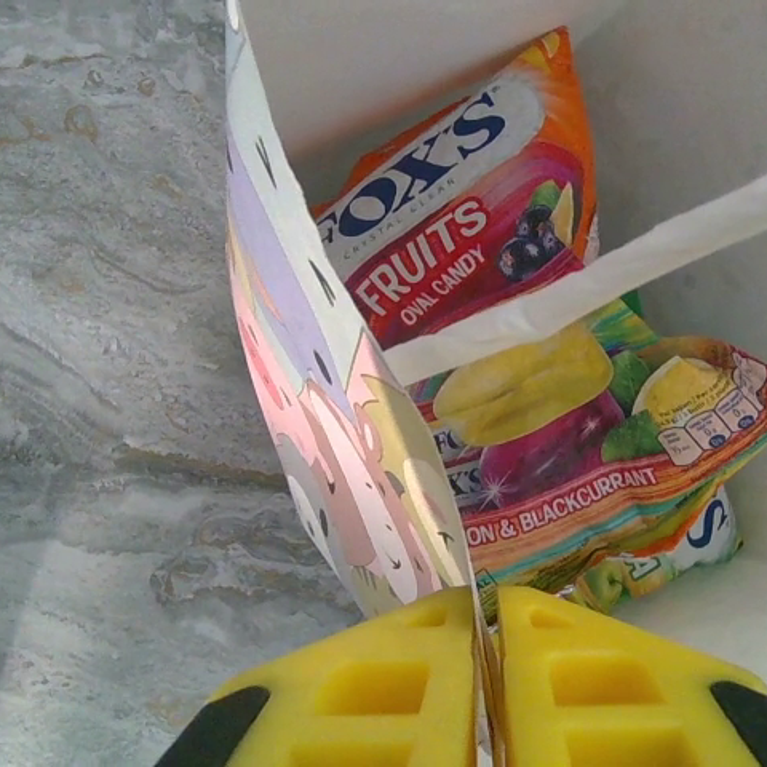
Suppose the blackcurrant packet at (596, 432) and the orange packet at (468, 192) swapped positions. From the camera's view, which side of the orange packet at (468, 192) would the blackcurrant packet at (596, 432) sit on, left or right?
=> left
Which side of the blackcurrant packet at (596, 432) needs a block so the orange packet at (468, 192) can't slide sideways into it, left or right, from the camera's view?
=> left
